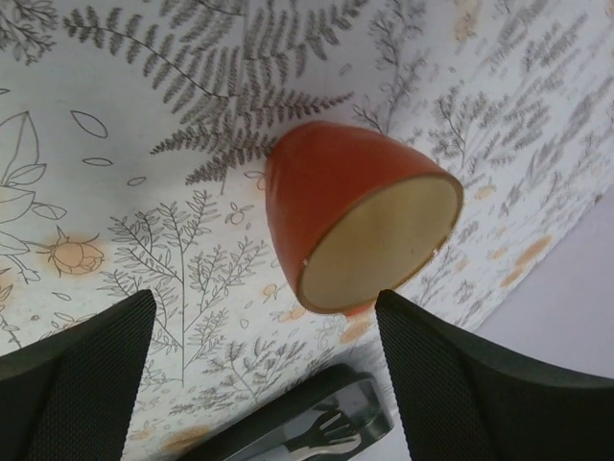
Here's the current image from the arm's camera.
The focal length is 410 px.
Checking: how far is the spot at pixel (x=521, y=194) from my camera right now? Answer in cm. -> 30.4 cm
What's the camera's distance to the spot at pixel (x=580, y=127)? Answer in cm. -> 27.7 cm
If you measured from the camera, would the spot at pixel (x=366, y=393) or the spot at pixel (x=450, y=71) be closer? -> the spot at pixel (x=450, y=71)
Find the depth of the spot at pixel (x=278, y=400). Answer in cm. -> 35.0 cm
